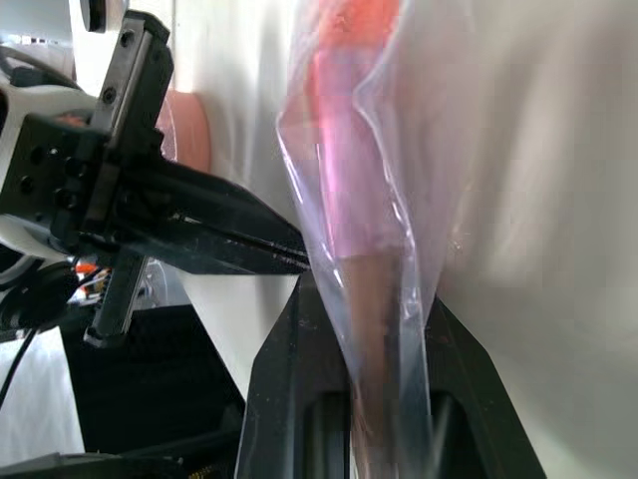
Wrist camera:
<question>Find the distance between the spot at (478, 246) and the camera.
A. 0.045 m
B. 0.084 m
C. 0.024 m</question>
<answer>B. 0.084 m</answer>
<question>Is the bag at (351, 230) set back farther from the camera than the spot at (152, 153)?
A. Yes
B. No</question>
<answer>B. No</answer>
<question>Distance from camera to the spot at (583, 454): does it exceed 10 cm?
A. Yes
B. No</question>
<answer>B. No</answer>
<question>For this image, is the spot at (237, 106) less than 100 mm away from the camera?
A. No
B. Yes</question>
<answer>A. No</answer>
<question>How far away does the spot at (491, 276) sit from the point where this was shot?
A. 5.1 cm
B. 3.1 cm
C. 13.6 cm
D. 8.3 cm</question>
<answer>D. 8.3 cm</answer>
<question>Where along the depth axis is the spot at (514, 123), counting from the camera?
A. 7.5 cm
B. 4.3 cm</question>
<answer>A. 7.5 cm</answer>
